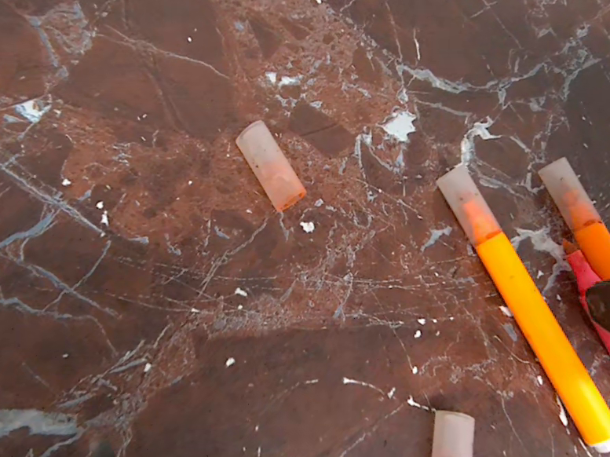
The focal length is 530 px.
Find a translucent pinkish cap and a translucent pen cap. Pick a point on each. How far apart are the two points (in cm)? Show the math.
Translucent pinkish cap: pixel (255, 142), depth ≈ 23.1 cm
Translucent pen cap: pixel (459, 191), depth ≈ 26.4 cm
Gap across the image ≈ 10.2 cm
Depth gap = 26.4 − 23.1 = 3.3 cm
Straight-line distance = √(gap across the image² + depth gap²) = √(10.2² + 3.3²) = 10.7 cm
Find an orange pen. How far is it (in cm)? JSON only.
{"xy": [549, 341], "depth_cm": 23.9}
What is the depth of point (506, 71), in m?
0.32
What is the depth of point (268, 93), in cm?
25.7
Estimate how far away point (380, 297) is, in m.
0.23
